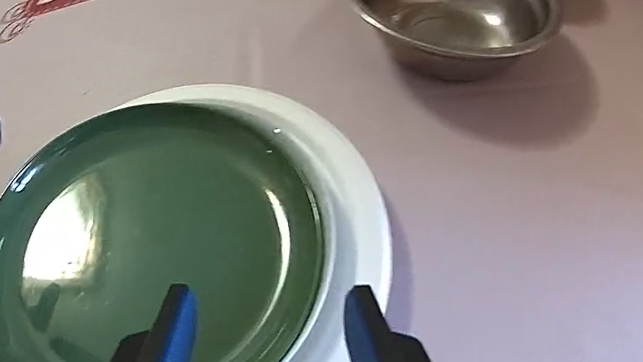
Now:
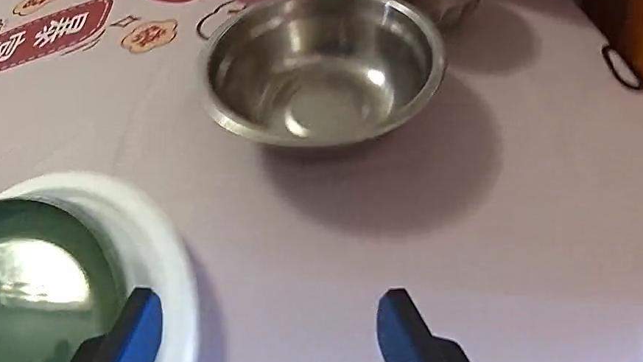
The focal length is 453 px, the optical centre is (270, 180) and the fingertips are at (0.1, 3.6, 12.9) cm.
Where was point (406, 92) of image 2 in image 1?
[524, 30]
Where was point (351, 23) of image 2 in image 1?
out of view
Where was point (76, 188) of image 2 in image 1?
[215, 97]
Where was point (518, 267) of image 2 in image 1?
[625, 177]
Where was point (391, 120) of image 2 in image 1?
[522, 48]
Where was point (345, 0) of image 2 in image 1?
out of view
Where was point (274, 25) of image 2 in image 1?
out of view
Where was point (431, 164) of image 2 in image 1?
[547, 91]
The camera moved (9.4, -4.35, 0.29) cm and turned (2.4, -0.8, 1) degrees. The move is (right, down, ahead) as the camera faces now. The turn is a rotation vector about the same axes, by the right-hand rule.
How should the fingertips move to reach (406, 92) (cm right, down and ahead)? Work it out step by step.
In image 1: (524, 30)
Lens distortion: too large to triangulate
Depth: about 27.2 cm
Right of the camera: about 8.6 cm
Down from the camera: about -5.5 cm
Offset = (right, down, depth) - fingertips = (8.6, -5.5, 27.2) - (0.1, 3.6, 12.9) = (8.5, -9.1, 14.3) cm
Between the fingers? no
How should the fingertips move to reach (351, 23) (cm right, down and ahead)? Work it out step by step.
In image 1: out of view, so can't triangulate
Depth: about 29.8 cm
Right of the camera: about 5.7 cm
Down from the camera: about -10.9 cm
Offset = (right, down, depth) - fingertips = (5.7, -10.9, 29.8) - (0.1, 3.6, 12.9) = (5.6, -14.5, 16.9) cm
Between the fingers? no
